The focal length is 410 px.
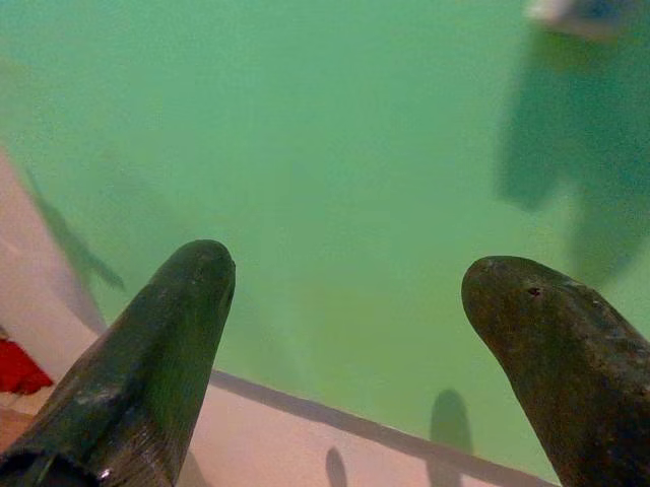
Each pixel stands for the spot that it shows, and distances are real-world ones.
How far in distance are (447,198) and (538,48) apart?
0.046 meters

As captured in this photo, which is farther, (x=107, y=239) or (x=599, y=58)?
(x=107, y=239)

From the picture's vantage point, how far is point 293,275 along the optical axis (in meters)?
0.174

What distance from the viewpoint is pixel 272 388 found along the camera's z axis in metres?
0.248

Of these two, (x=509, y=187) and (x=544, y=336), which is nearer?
(x=544, y=336)

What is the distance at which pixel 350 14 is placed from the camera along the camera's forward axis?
10.5 centimetres

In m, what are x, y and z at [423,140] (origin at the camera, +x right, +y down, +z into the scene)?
(0.028, -0.029, 0.117)

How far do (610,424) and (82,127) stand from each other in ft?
0.643

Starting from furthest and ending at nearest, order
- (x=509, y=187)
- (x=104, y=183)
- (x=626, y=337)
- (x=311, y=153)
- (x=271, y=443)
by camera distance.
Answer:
(x=271, y=443) → (x=104, y=183) → (x=311, y=153) → (x=509, y=187) → (x=626, y=337)

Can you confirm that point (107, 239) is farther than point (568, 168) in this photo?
Yes

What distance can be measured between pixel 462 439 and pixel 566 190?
13.9cm

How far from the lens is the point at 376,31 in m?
0.105

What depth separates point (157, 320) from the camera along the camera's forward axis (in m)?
0.066

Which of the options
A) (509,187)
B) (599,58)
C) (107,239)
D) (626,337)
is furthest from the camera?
(107,239)

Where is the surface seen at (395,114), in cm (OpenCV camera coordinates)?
(2.0, -3.6, 11.6)

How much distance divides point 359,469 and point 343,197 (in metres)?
0.230

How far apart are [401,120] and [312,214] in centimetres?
5.0

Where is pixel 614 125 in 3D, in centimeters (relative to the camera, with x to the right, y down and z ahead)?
(6.8, -2.7, 9.4)

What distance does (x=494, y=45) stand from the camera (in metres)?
0.095

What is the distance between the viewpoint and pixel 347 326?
17.8 cm

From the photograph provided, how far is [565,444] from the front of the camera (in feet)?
0.230

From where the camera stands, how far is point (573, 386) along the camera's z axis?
67 millimetres

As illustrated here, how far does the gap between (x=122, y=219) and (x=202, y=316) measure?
0.145m
